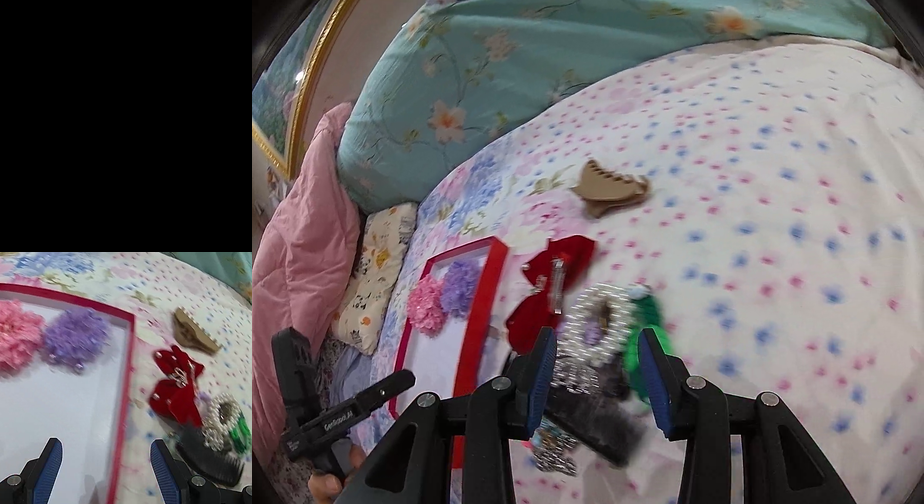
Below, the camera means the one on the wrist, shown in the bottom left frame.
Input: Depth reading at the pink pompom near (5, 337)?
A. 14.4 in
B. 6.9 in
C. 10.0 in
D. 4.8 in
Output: B
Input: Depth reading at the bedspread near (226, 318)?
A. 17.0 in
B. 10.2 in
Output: A
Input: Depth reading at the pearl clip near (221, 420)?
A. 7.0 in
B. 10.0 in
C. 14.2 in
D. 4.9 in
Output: B
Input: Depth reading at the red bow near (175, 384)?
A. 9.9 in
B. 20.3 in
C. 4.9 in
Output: A
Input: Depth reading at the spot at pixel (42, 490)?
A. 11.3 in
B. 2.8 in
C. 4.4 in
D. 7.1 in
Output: B
